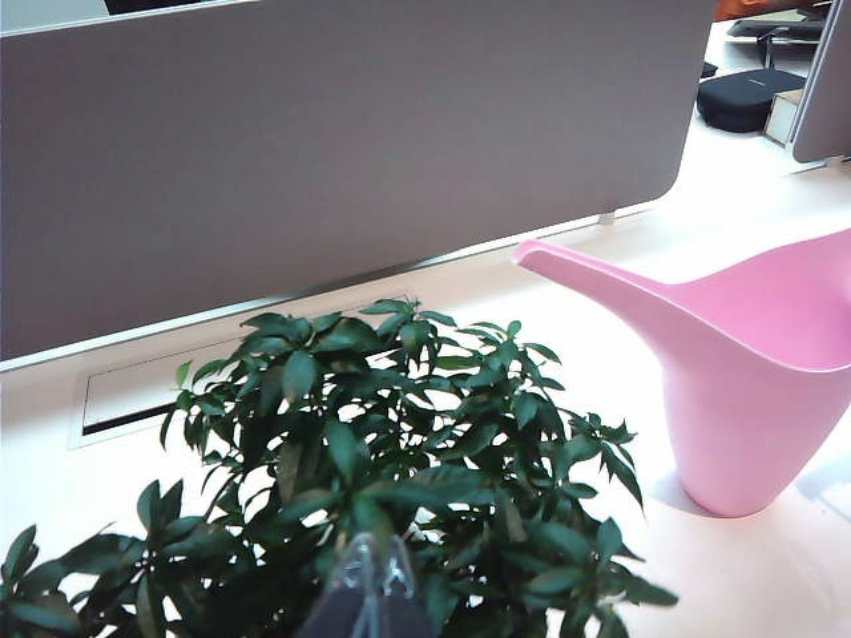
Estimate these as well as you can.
Give the along-axis distance from the fingertip plane to the can seen at (745, 386). Round it. -> 26 centimeters
Is the target, the can seen at (745, 386), left or right of where the fingers are? -> Right
